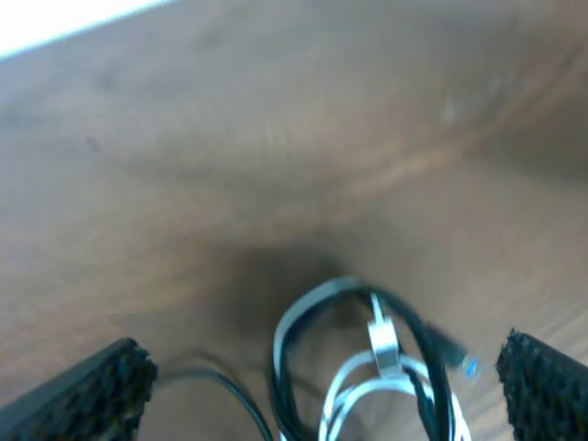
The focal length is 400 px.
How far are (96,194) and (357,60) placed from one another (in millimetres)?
262

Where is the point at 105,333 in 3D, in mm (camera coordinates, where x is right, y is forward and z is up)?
(-126, 277, -76)

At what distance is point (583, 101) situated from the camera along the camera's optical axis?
0.33 m

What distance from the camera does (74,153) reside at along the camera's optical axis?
355 mm

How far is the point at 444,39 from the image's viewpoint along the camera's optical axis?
0.38 meters

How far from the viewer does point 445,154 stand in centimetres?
31.9

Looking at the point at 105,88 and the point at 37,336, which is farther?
the point at 105,88

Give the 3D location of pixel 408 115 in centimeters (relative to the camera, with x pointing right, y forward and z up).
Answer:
(10.1, 34.2, 9.2)

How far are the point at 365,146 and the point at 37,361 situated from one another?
28.3 cm

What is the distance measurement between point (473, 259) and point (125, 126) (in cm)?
31.2

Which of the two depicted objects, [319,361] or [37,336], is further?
[37,336]

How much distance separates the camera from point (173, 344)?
269 mm

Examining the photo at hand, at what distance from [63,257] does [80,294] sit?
0.04 metres

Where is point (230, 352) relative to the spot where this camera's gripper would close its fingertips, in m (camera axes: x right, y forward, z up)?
(-0.047, 0.168, -0.052)

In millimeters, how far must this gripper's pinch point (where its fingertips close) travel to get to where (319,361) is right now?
170

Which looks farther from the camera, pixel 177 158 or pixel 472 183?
pixel 177 158

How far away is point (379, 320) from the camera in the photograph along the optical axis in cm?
25.6

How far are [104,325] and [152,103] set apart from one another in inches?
8.01

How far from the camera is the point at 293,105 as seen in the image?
359mm

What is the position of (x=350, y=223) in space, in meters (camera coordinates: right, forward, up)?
(0.043, 0.299, -0.002)

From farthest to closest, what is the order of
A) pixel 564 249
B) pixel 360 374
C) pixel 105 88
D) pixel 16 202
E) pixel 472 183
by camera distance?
pixel 105 88
pixel 16 202
pixel 472 183
pixel 564 249
pixel 360 374

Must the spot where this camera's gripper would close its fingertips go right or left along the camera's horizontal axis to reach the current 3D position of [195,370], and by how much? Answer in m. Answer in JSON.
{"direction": "left", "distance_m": 0.069}

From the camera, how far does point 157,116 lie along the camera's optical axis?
367 millimetres

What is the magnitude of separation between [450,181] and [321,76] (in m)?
0.16

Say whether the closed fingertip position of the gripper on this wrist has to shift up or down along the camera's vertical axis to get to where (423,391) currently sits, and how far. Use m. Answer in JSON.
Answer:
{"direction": "down", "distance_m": 0.069}

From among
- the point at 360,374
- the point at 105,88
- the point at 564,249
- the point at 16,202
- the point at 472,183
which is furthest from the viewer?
the point at 105,88

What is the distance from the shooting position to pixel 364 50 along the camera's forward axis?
0.39 meters
